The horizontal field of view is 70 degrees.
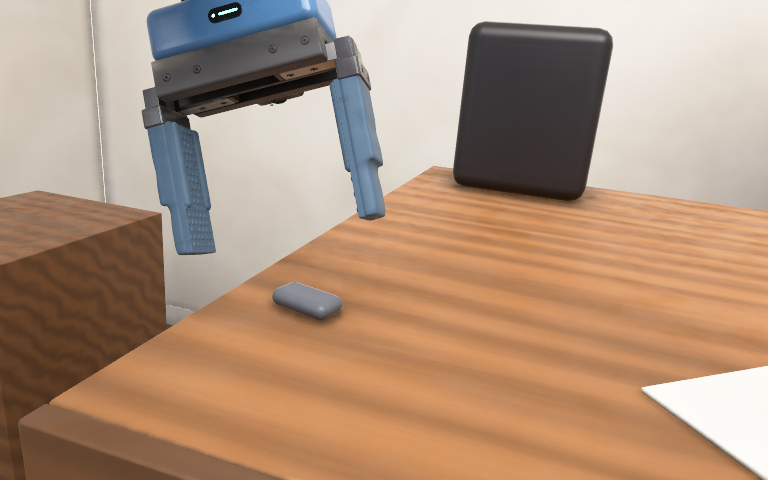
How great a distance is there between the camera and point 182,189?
30.5 centimetres

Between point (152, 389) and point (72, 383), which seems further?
point (72, 383)

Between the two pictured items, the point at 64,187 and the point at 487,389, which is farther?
the point at 64,187

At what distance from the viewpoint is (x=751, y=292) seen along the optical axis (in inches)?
18.08

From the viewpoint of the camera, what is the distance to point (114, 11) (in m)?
1.624

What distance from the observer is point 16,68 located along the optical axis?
4.789 feet

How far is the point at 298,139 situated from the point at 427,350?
130.1 cm

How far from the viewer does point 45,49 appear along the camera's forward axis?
5.019 ft

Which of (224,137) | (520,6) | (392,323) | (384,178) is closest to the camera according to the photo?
(392,323)

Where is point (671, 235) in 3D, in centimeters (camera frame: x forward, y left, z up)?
(61.6, -32.1, 0.5)

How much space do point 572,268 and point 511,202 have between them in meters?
0.241

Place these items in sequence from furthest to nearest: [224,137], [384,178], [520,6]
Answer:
[224,137], [384,178], [520,6]

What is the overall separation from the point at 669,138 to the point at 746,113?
15.5 centimetres

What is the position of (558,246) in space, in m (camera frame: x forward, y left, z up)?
(0.541, -0.171, -0.006)

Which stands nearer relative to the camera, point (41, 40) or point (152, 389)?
point (152, 389)

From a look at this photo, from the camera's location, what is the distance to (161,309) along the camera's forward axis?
125.6 centimetres

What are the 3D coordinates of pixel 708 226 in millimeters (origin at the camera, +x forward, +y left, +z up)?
(671, -395, 16)

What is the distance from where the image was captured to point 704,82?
1205mm

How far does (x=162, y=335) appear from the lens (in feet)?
1.028

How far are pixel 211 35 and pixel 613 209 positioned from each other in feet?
1.913

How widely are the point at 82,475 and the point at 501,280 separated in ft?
1.019

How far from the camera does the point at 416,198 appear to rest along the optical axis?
689 mm

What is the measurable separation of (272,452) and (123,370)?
10.0 cm
